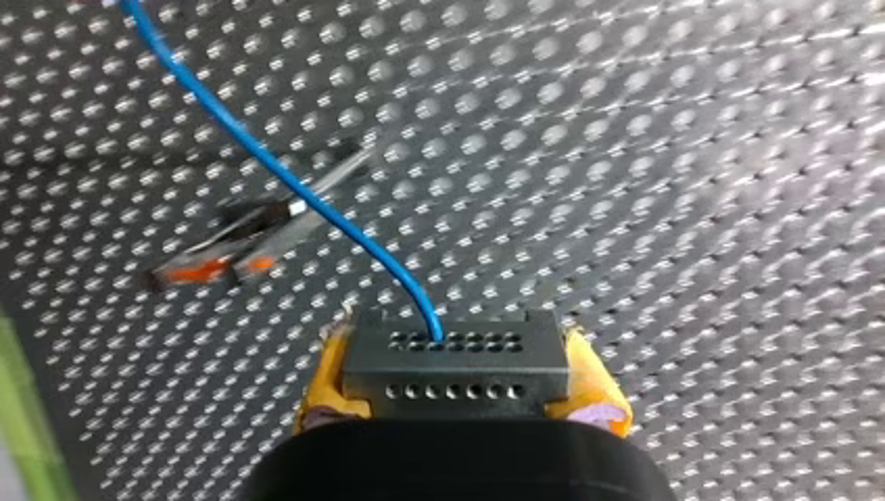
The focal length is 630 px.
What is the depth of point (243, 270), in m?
0.170
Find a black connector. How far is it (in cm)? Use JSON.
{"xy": [456, 362], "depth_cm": 12.2}
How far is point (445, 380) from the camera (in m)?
0.121
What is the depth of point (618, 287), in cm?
32.9
